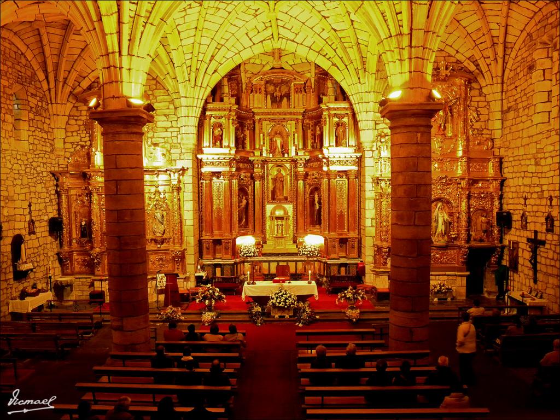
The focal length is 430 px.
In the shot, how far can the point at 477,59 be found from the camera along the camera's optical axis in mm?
15906

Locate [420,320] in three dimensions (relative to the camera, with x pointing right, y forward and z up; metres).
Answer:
(3.10, 9.45, -2.45)

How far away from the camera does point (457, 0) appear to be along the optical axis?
9.40 m

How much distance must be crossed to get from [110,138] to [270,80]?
36.3ft

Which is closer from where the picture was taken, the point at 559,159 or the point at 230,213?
the point at 559,159

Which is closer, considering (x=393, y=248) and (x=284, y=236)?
(x=393, y=248)

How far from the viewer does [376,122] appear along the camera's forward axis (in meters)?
17.4

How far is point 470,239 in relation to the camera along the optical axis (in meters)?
16.5

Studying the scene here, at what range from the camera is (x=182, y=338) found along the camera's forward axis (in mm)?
10211

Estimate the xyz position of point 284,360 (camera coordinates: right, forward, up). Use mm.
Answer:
(101, 10570, -3708)

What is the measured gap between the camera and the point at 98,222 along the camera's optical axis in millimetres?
17125

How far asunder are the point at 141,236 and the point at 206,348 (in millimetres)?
2928

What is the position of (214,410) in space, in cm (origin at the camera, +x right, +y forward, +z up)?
(-101, 658, -309)

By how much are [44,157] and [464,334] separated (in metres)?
15.8

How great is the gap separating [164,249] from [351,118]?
375 inches

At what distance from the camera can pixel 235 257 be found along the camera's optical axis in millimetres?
18594

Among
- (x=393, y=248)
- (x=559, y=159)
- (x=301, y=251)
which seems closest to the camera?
(x=393, y=248)

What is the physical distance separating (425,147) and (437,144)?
8.00 m

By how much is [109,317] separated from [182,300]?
2.74 m

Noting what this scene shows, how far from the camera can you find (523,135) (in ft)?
47.7

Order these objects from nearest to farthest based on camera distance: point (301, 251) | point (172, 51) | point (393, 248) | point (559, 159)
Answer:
point (393, 248) → point (559, 159) → point (172, 51) → point (301, 251)

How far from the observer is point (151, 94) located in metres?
17.7
